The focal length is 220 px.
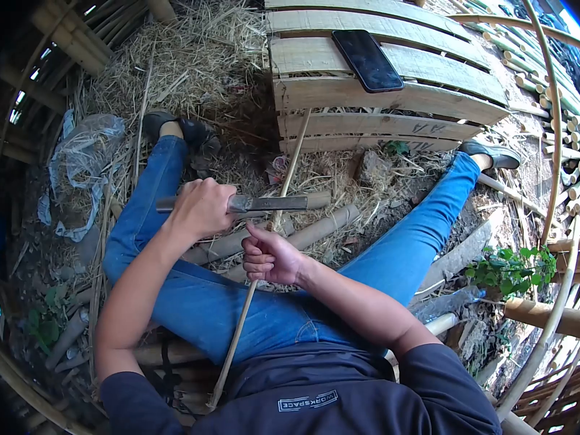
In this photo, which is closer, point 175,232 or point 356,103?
point 175,232

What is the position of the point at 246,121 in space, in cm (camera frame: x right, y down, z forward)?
(-14.4, -31.5, 67.2)

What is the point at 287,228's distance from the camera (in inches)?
23.05

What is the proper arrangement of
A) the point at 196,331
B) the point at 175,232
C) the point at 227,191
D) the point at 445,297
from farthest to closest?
the point at 445,297 → the point at 196,331 → the point at 227,191 → the point at 175,232

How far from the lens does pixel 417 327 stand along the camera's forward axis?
305 mm

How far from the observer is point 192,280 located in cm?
41.1

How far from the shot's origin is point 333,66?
0.999 ft

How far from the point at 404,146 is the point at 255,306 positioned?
593 millimetres

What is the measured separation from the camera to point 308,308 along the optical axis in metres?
0.413

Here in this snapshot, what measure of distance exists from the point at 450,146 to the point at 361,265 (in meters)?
0.563

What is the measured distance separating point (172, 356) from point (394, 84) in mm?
835

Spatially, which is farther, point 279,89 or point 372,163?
point 372,163

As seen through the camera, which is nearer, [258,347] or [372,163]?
[258,347]

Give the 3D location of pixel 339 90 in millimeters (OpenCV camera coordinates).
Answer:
(85, -226, 342)

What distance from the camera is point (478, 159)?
0.561 meters

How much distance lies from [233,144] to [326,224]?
15.05 inches

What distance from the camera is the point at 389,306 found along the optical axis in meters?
0.323

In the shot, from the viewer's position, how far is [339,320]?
404 millimetres

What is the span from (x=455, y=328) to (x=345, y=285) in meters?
0.556

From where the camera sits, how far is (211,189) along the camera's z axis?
314 millimetres

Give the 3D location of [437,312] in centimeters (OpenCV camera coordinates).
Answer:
(47.0, 30.1, 55.2)

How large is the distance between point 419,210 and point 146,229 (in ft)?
2.276

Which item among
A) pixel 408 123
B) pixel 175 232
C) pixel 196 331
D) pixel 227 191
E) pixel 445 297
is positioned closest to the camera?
pixel 175 232
